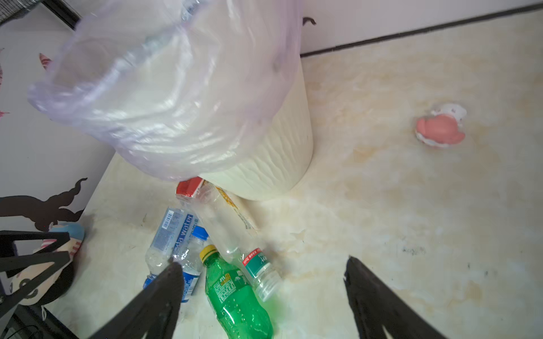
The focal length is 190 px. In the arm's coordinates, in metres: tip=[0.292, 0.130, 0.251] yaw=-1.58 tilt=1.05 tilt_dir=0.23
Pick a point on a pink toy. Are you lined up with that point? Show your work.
Pink toy: at (439, 129)
Spot straight below the gripper: (326, 281)
Offset right in the picture ≈ 0.199 m
Offset up in the picture ≈ 0.187 m
Picture right, in the arm's axes = (cos(yaw), sin(yaw)) = (cos(-1.58), sin(-1.58)) = (-0.009, -1.000)
Picture up, in the arm's axes = (-sin(yaw), cos(yaw)) = (1.000, -0.009)
Move = offset right · picture right + offset up · picture up = 0.199 · (-0.009, -1.000) + 0.187 · (1.000, -0.009) = (0.185, -0.201) m
New position = tip + move = (0.292, 0.130) + (0.185, -0.201) = (0.477, -0.071) m
Length of the move = √(0.185² + (-0.201)²) = 0.273 m
Lined up (within 0.02 m)? 0.273 ≥ 0.02, so no
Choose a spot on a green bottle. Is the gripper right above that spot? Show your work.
Green bottle: at (235, 293)
Spot straight below the gripper: (326, 281)
Offset right in the picture ≈ -0.127 m
Offset up in the picture ≈ -0.014 m
Picture right, in the arm's axes = (cos(yaw), sin(yaw)) = (cos(-1.58), sin(-1.58)) = (-0.009, -1.000)
Picture up, in the arm's axes = (-sin(yaw), cos(yaw)) = (1.000, -0.009)
Move = offset right · picture right + offset up · picture up = -0.127 · (-0.009, -1.000) + (-0.014) · (1.000, -0.009) = (-0.013, 0.127) m
New position = tip + move = (0.292, 0.130) + (-0.013, 0.127) = (0.279, 0.257) m
Length of the move = √((-0.013)² + 0.127²) = 0.128 m
Lined up (within 0.02 m)? 0.128 ≥ 0.02, so no
